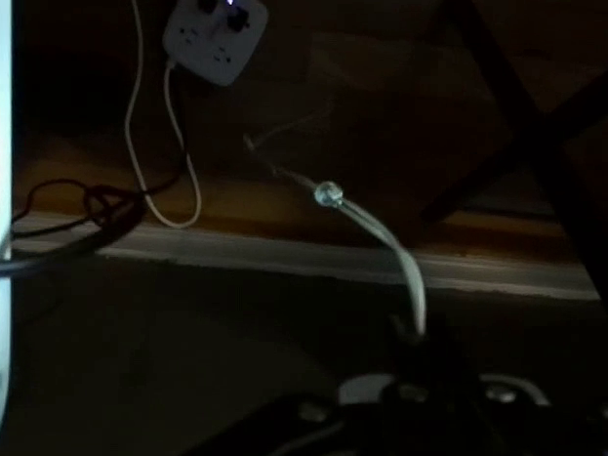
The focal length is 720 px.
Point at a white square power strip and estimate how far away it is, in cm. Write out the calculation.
Position in the image: (211, 49)
Endpoints: (176, 7), (254, 50)
Size in the image = √((254 - 176)² + (50 - 7)²) = 89 px
Real size ≈ 10.1 cm
Distance from the camera = focal length × real size / size in the image = 720 × 10.1 / 89 = 81.7 cm
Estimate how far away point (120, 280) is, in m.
0.711
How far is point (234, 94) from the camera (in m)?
0.889
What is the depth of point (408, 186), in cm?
94.4
